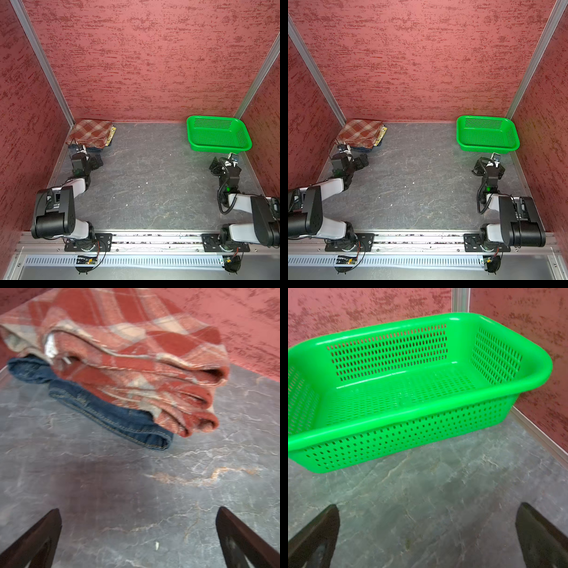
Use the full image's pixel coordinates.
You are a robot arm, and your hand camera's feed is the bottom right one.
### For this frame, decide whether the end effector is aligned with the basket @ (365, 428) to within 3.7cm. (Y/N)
N

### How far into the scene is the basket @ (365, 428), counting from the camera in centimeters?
About 16.9cm from the camera.

